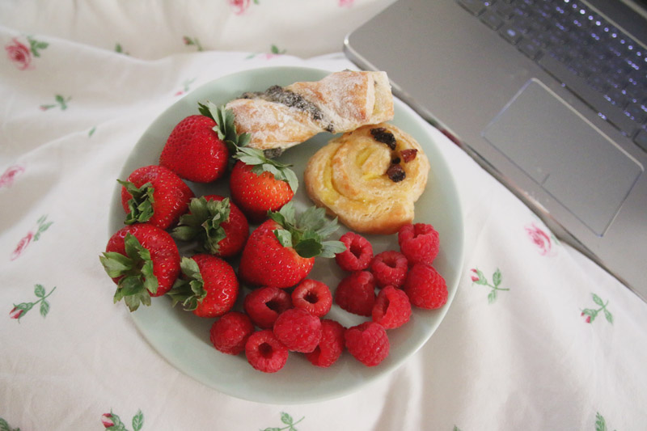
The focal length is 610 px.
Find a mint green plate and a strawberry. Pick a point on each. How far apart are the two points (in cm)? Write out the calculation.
Mint green plate: pixel (298, 370), depth ≈ 32.6 cm
Strawberry: pixel (287, 247), depth ≈ 32.2 cm
Difference across the image ≈ 6.7 cm
Depth difference = 32.6 − 32.2 = 0.4 cm
Distance = √(difference across the image² + depth difference²) = √(6.7² + 0.4²) = 6.7 cm
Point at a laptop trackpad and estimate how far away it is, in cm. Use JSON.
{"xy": [564, 154], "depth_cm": 43.8}
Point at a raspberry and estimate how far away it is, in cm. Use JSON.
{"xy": [328, 344], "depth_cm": 32.0}
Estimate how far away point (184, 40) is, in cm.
47.9
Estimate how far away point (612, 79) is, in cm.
47.0
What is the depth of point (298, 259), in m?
0.324
